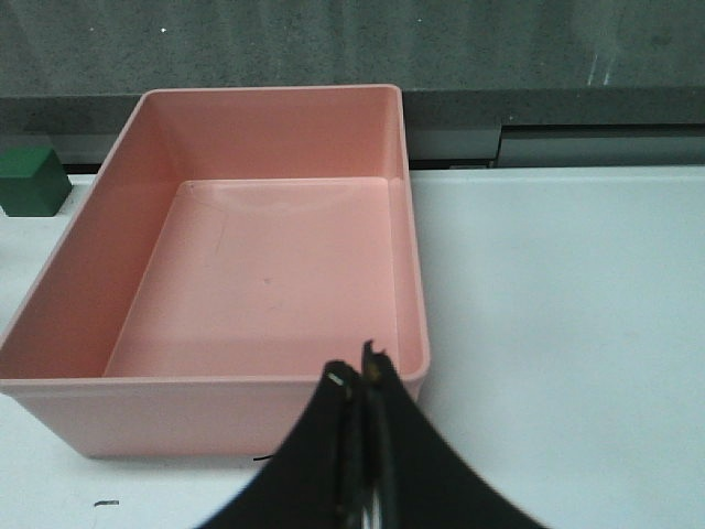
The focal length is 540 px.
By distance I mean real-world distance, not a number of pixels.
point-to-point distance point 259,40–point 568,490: 530 mm
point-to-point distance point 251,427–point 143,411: 62 mm
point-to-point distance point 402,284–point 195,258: 201 mm
